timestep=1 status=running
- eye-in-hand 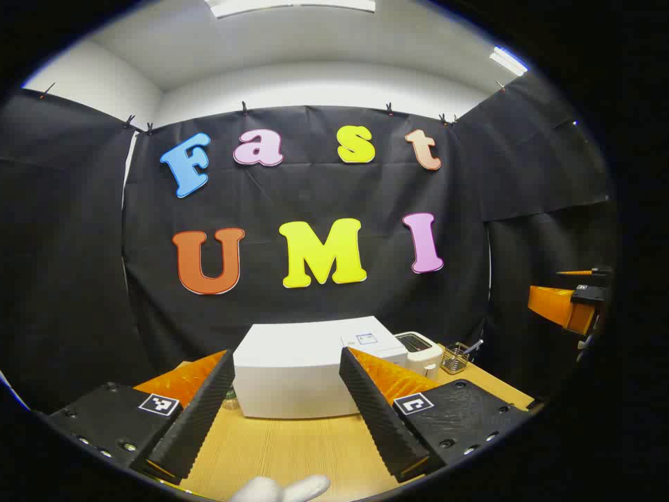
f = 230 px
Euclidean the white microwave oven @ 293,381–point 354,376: 347 mm
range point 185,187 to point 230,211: 248 mm
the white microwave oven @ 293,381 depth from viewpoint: 375 mm
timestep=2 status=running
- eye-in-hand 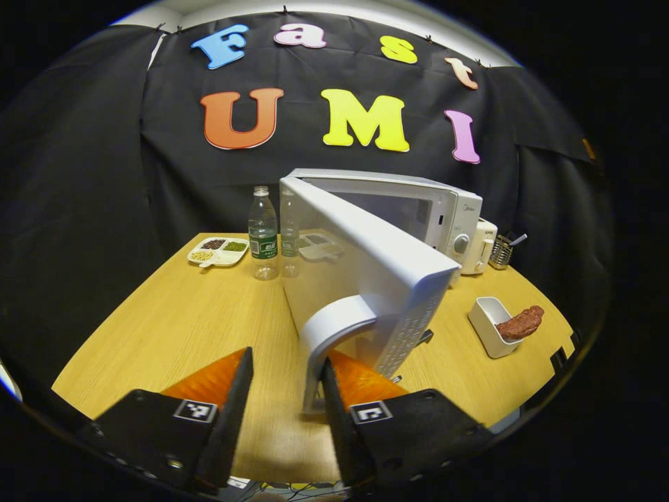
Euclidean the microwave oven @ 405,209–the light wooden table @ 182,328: 516 mm
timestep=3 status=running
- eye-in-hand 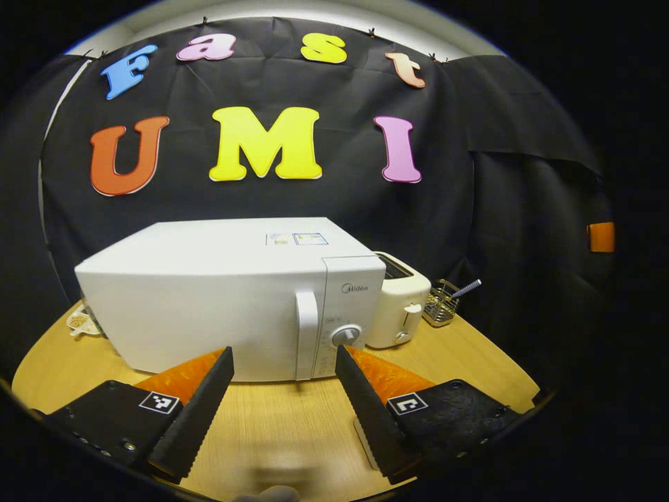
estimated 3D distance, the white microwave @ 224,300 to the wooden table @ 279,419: 221 mm
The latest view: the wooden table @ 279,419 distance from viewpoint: 222 mm
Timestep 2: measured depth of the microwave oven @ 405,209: 480 mm
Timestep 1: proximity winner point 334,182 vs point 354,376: Point 354,376
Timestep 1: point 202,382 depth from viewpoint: 82 mm
